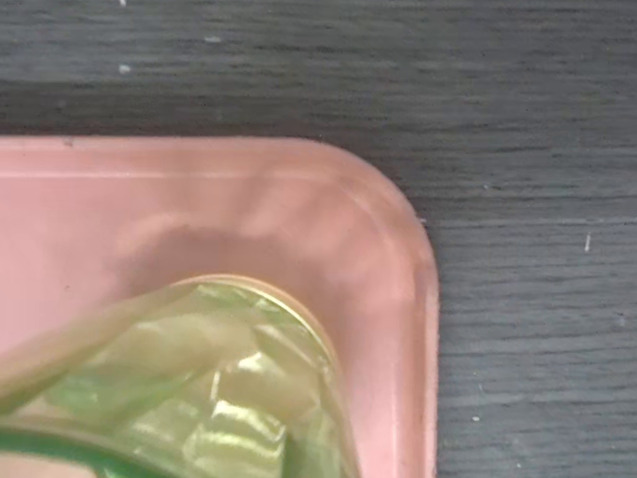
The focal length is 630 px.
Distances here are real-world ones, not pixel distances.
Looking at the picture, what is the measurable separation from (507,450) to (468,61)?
0.319 feet

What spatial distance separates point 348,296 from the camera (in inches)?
6.18

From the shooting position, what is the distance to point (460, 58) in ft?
0.481

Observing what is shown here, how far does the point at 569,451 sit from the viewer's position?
0.166 m

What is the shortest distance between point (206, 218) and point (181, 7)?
0.152 ft

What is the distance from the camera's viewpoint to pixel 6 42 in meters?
0.152

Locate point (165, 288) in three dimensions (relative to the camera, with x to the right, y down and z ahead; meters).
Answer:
(-0.036, 0.011, 0.158)

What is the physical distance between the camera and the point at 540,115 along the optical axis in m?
0.148

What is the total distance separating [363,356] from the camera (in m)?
0.160

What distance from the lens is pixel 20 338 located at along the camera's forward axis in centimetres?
16.3

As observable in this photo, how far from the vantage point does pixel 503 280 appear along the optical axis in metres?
0.158

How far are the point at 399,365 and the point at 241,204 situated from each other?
55 mm

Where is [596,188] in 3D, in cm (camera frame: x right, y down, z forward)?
(7.1, -1.2, 15.1)

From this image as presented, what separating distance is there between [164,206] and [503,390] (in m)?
0.097

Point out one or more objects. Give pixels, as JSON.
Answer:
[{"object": "green glass", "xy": [153, 419]}]
